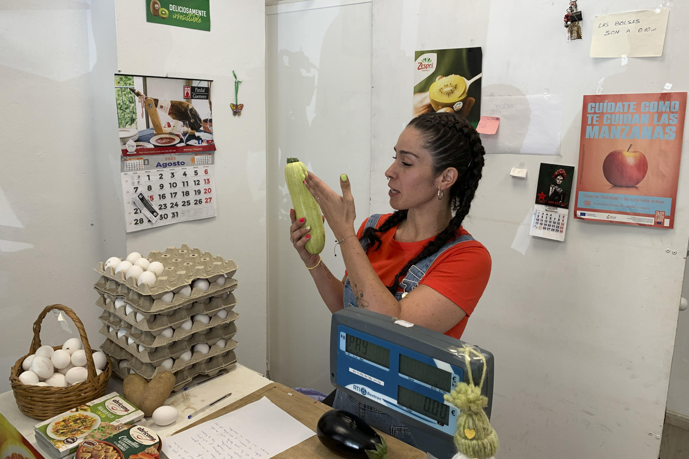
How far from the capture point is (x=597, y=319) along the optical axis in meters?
1.98

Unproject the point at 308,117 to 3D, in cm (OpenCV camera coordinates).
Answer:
(-21, -66, 278)

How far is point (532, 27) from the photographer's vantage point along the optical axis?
2.00 meters

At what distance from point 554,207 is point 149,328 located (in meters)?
1.65

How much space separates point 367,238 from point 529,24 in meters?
1.20

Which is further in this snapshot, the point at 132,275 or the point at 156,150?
the point at 156,150

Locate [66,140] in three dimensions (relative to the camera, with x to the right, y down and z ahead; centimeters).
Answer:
(-127, -41, 215)

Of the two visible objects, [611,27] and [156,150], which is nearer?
[611,27]

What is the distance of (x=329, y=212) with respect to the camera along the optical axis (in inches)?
53.1

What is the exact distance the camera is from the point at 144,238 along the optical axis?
7.44 feet

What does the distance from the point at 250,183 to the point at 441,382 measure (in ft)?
6.97

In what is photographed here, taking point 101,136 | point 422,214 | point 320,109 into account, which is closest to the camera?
point 422,214

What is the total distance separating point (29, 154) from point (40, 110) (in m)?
0.20

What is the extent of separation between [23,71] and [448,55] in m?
1.86

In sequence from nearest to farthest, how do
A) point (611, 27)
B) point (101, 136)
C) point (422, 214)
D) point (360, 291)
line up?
1. point (360, 291)
2. point (422, 214)
3. point (611, 27)
4. point (101, 136)

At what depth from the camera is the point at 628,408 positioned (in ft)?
6.35

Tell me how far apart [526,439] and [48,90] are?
2.67 meters

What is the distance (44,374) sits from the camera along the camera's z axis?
128 centimetres

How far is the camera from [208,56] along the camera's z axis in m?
2.39

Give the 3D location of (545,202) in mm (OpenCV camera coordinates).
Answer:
(871, -119, 2039)

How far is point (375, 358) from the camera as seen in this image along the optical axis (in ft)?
2.90

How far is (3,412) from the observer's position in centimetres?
129

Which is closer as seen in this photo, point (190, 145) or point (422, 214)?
point (422, 214)
